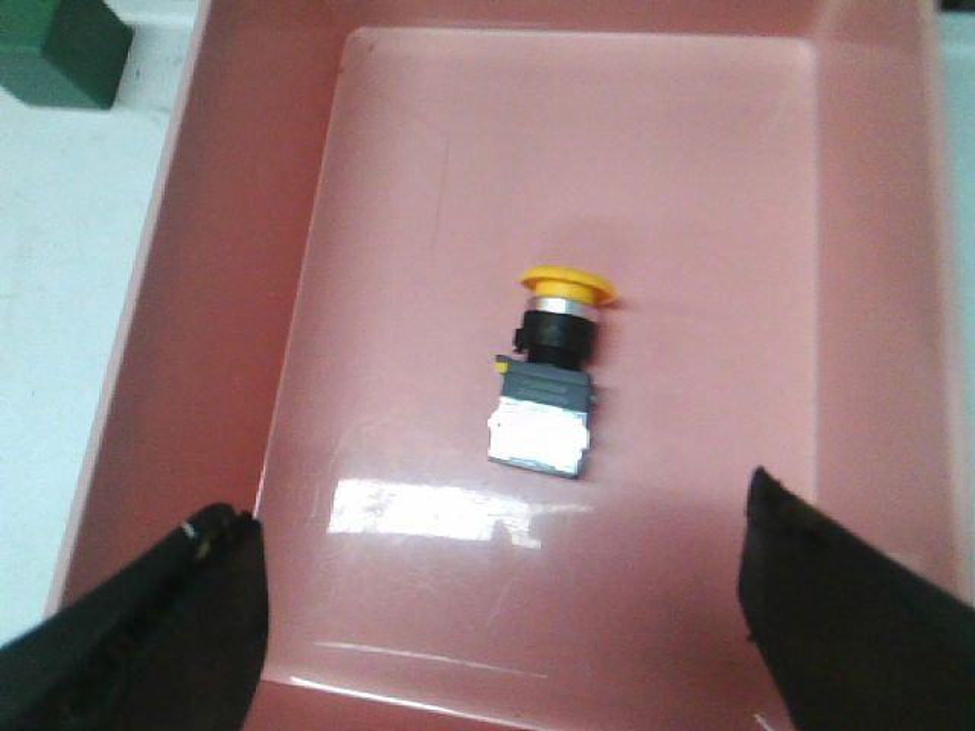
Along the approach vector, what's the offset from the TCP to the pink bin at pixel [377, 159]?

25.6 cm.

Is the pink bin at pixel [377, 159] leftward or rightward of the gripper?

Left.

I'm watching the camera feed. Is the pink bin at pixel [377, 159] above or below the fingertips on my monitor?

Above.

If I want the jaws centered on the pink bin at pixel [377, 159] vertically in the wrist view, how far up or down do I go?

3.1 cm up.

